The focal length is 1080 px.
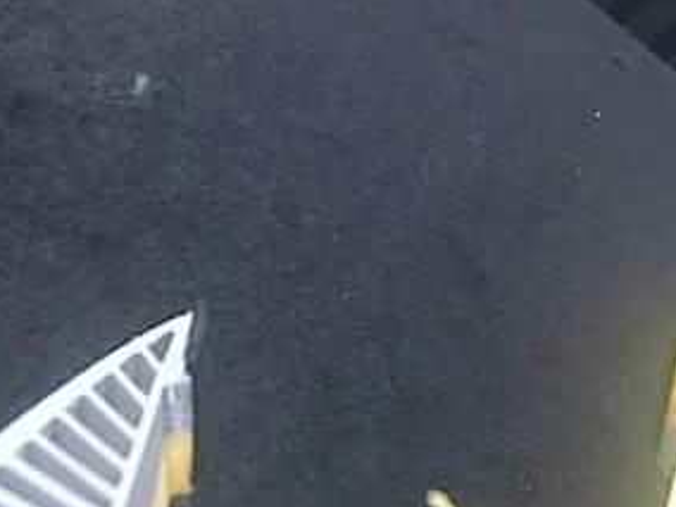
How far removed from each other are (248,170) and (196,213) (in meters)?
0.02

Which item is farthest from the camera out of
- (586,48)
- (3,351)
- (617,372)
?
(586,48)

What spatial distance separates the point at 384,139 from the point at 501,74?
0.227 ft

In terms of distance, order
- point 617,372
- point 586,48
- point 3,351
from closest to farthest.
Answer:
point 3,351 → point 617,372 → point 586,48

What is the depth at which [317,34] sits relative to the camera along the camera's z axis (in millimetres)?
320

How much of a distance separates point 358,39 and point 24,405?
0.555ft

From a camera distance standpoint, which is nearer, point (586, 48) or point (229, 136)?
point (229, 136)

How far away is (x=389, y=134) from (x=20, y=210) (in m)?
0.12

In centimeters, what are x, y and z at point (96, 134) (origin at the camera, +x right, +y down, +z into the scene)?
(-5.7, -2.8, 25.4)

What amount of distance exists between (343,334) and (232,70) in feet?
0.28

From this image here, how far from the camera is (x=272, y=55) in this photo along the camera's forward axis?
0.30m

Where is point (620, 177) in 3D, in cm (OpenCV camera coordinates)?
(9.2, -2.5, 35.2)

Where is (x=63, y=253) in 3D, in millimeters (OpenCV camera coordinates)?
(-58, 0, 229)

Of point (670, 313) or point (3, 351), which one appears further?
point (670, 313)

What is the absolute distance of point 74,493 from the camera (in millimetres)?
104

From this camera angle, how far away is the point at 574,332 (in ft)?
0.97

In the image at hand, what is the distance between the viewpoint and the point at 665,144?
37.8cm

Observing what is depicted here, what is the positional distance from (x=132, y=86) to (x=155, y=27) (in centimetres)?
2.6

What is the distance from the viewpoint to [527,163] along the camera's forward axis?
13.06 inches

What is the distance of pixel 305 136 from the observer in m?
0.29

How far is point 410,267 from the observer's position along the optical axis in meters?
0.28

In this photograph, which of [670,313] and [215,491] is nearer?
[215,491]

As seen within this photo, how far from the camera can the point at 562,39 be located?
38.9 centimetres
